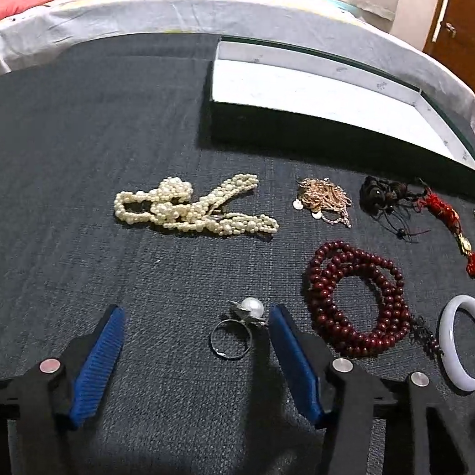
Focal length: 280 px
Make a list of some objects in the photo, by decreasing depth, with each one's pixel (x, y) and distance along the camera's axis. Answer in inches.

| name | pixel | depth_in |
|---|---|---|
| gold chain bracelet | [319, 196] | 6.9 |
| white pearl necklace | [170, 208] | 6.1 |
| dark red bead necklace | [334, 261] | 5.6 |
| silver pearl ring | [250, 311] | 4.9 |

